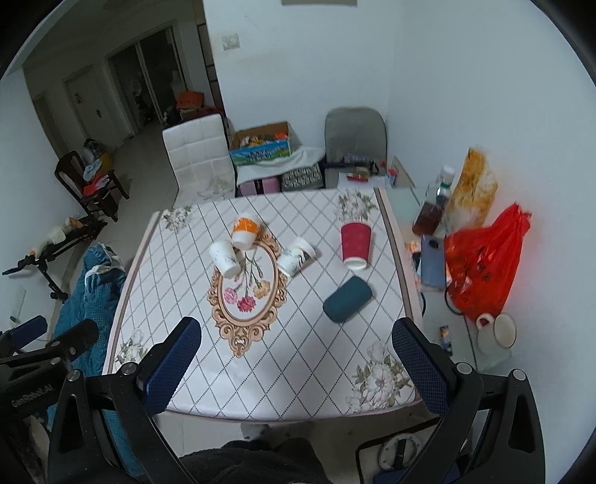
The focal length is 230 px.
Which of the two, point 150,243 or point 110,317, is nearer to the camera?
point 150,243

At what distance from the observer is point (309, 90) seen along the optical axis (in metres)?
1.07

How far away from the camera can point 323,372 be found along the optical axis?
1.484 feet

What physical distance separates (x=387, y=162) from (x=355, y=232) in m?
1.01

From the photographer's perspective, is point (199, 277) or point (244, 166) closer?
point (199, 277)

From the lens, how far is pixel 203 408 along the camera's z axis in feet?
1.32

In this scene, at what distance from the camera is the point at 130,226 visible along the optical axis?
6.055ft

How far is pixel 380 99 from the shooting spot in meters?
1.08

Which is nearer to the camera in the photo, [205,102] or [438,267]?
[438,267]

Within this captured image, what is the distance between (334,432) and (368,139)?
65.24 inches

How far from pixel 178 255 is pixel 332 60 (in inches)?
48.16

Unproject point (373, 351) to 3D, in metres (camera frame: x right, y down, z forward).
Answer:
(0.175, 0.226, 0.468)

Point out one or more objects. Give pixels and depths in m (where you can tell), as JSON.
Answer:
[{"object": "bottle", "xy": [433, 208], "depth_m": 0.554}, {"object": "white mug", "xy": [497, 331]}, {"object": "red bag", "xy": [484, 260], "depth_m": 0.406}, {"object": "phone", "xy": [431, 260], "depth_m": 0.513}]

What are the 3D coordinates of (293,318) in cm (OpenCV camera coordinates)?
(-0.8, 15.8, 53.1)

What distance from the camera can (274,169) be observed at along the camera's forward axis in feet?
4.04

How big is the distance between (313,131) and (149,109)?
466.7 centimetres

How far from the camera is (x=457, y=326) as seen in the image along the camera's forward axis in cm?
47.1

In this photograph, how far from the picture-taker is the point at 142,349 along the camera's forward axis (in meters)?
0.49
